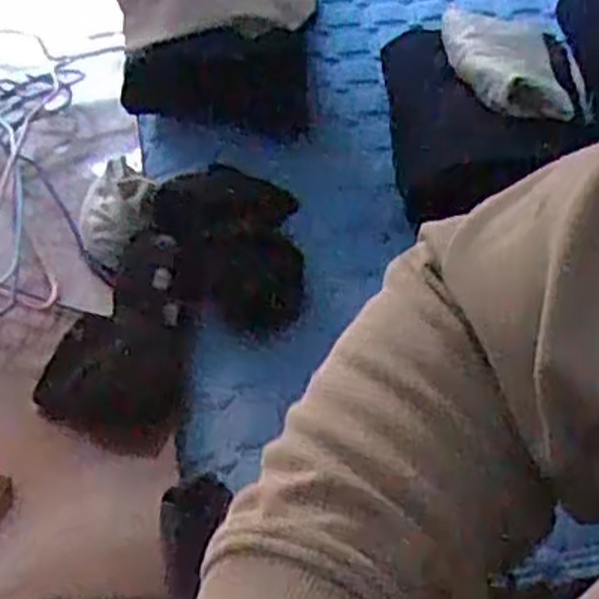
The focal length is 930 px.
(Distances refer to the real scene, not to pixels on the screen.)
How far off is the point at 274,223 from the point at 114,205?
12.7 cm

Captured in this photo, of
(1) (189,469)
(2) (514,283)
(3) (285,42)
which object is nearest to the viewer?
(2) (514,283)

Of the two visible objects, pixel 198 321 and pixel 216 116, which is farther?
pixel 216 116

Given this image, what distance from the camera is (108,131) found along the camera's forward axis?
2.834 feet

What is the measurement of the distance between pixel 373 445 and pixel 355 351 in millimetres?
44

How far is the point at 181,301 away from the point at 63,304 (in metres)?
0.113

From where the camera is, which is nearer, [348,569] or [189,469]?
[348,569]

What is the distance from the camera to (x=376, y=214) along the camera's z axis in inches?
30.08

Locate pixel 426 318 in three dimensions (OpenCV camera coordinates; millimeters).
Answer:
(46, 7, 334)

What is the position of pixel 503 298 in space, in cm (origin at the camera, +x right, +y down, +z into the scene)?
(7.1, 0.0, 32.3)

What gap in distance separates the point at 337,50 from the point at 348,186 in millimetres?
179

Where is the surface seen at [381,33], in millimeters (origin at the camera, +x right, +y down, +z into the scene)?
(84, -273, 946)

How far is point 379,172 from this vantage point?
80.1 cm

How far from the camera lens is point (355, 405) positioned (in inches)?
12.67

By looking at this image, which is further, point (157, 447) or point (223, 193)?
point (223, 193)

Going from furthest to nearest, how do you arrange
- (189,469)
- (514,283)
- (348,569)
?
(189,469), (514,283), (348,569)

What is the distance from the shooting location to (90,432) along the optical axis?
25.76 inches

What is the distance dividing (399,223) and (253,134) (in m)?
0.161

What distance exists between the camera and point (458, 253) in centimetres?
34.3

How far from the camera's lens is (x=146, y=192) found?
0.719 m

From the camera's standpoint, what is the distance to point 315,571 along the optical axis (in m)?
0.278

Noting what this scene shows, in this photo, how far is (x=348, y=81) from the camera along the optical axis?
0.864m

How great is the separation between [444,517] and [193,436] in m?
0.371
